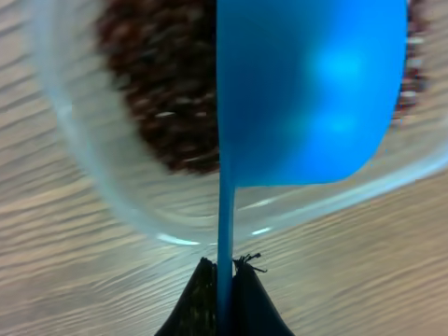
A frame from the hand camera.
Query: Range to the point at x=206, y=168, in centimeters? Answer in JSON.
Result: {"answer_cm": 14.8}
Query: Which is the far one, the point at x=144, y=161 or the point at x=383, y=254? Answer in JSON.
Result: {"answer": "point at x=383, y=254"}
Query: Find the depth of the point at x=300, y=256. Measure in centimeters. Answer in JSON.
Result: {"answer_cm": 23.0}
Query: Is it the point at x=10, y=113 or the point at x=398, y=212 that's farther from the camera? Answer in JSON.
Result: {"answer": "point at x=398, y=212"}
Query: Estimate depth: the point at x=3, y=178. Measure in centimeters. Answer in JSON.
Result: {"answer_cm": 17.1}
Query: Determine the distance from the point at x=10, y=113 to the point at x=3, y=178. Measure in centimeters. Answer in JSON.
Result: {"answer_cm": 3.9}
